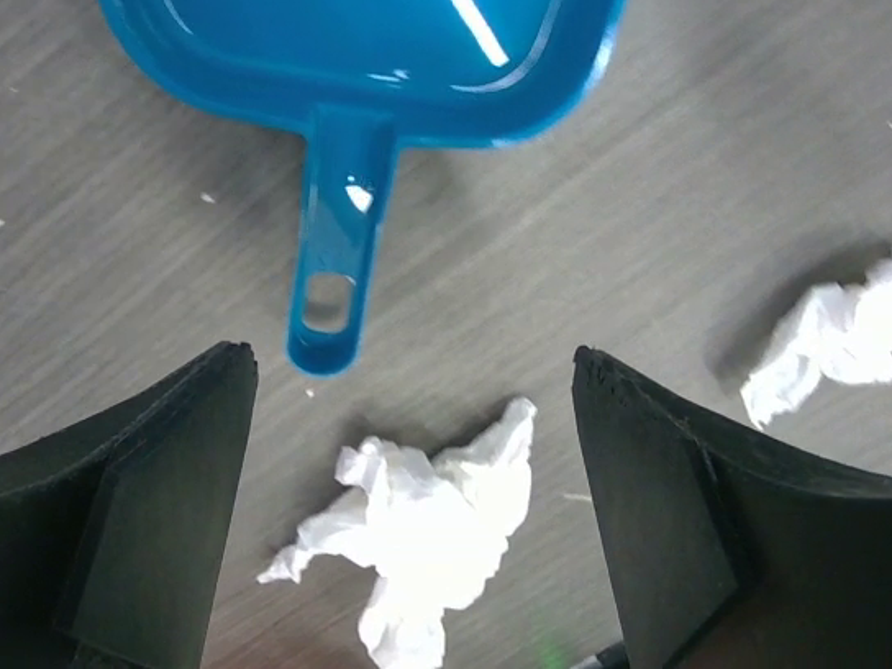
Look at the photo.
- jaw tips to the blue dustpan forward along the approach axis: 72 millimeters
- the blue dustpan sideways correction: left 10 millimeters
